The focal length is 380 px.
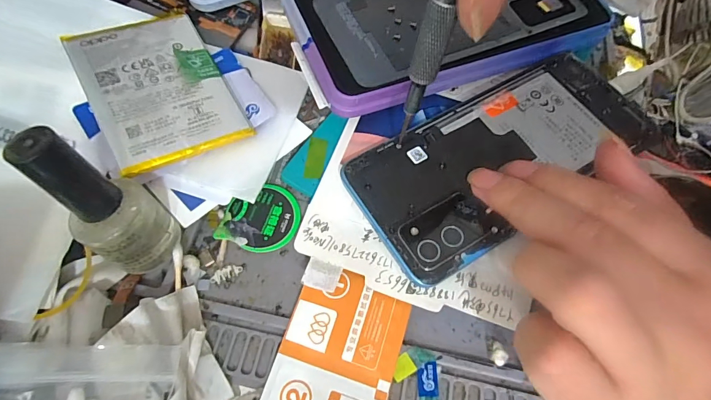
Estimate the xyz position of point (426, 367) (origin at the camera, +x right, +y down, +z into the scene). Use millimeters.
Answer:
(31, 73, 165)

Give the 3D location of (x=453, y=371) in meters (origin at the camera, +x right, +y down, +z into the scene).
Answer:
(0.043, 0.075, 0.166)

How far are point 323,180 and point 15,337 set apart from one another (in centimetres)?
14.3

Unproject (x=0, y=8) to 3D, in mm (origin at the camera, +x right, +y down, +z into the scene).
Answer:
(-181, -97, 195)

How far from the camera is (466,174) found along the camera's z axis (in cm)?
19.4

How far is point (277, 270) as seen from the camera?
0.186 metres

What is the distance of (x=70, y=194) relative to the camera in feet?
0.456

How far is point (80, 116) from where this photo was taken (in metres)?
0.187

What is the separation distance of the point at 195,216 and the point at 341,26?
0.136 m

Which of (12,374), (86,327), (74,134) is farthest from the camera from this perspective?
(74,134)

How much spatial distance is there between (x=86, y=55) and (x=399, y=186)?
17.1cm

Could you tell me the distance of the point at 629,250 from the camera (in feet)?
0.438

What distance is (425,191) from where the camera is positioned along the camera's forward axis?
0.190 meters

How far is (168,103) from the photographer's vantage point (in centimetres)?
19.1

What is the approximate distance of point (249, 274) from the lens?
185mm

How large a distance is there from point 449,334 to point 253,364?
8.9cm

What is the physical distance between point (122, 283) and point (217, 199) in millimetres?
58

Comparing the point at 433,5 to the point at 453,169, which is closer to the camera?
the point at 433,5

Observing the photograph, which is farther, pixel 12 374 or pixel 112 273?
pixel 112 273

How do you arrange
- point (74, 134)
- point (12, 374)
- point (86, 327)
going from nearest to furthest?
point (12, 374) < point (86, 327) < point (74, 134)

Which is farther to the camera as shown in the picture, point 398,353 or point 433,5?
point 398,353

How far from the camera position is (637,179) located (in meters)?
0.157

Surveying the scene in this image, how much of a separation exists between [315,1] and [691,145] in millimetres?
876
